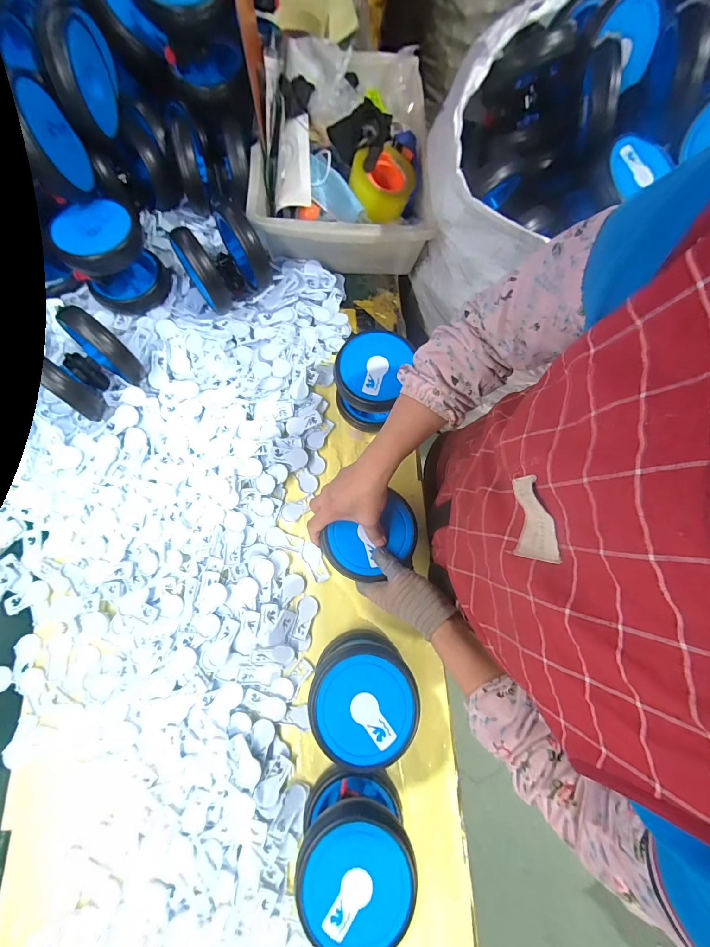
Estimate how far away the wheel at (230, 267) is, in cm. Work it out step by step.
Edge pixels: (176, 227), (225, 312)
Actual size ≈ 17.3 cm
Size in pixels = √((225 − 176)² + (312 − 227)²) = 98 px
Focal length ≈ 340 px
Depth = focal length × actual size ÷ size in pixels = 340 × 17.3 ÷ 98 = 60.0 cm
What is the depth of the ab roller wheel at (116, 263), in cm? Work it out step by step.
Edge pixels: (66, 207), (158, 306)
Actual size ≈ 22.8 cm
Size in pixels = √((158 − 66)² + (306 − 207)²) = 135 px
Depth = focal length × actual size ÷ size in pixels = 340 × 22.8 ÷ 135 = 57.4 cm
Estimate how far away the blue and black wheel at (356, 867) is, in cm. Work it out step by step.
Edge pixels: (356, 772), (356, 946)
Actual size ≈ 21.4 cm
Size in pixels = 946 − 772 = 174 px
Depth = focal length × actual size ÷ size in pixels = 340 × 21.4 ÷ 174 = 41.8 cm
